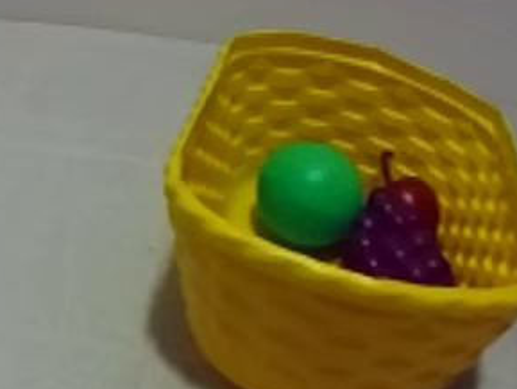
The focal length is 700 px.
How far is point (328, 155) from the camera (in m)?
0.406
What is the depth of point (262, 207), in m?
0.413
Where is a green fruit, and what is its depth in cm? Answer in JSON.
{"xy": [312, 190], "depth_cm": 39.6}
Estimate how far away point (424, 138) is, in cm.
44.0
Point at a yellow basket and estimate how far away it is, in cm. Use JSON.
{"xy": [340, 343], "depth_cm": 29.0}
